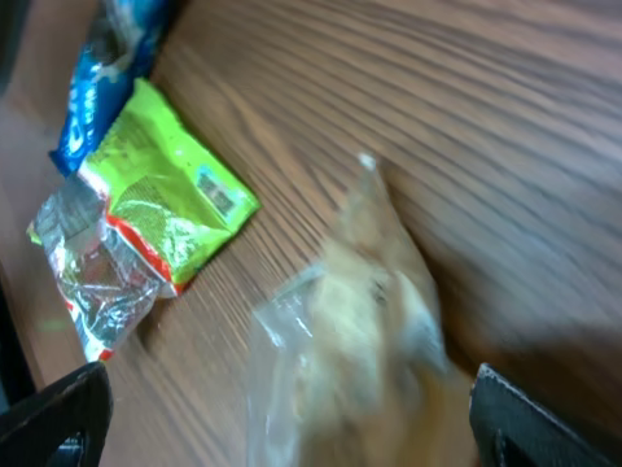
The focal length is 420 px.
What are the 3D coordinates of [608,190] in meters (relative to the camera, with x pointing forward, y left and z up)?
(0.149, -0.102, 0.015)

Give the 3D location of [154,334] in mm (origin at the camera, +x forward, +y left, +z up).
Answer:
(297, 113, -72)

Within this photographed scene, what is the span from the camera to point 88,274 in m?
0.271

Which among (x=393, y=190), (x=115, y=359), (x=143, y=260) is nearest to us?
(x=393, y=190)

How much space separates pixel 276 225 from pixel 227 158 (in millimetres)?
58

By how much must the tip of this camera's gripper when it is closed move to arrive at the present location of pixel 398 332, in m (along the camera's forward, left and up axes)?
(0.063, -0.038, -0.002)

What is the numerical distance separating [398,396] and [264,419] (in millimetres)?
106

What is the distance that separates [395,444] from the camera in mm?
150

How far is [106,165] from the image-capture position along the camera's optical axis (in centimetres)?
26.9

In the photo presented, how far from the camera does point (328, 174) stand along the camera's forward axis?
215 millimetres

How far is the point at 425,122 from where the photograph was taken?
18.7cm

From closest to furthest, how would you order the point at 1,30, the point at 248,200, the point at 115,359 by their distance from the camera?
the point at 248,200 < the point at 115,359 < the point at 1,30

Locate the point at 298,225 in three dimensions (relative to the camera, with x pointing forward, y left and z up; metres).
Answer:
(0.225, 0.007, 0.005)

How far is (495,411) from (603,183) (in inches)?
4.13

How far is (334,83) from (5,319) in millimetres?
452

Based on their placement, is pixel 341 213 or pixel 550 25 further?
pixel 341 213

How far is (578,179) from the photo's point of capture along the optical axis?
6.06 inches

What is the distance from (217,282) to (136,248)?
0.186 feet

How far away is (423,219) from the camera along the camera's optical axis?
18.6 centimetres

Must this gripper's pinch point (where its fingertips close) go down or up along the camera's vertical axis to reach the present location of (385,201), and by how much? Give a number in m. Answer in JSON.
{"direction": "up", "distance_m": 0.049}

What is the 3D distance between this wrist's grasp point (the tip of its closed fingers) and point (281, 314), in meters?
0.131

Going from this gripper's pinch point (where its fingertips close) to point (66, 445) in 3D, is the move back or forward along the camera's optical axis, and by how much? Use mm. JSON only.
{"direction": "back", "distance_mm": 19}

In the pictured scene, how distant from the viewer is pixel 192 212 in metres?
0.250

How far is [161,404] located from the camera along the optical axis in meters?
0.290

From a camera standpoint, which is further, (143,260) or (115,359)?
(115,359)

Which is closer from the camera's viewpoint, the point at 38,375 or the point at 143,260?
the point at 143,260

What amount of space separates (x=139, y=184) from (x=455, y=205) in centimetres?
18.7
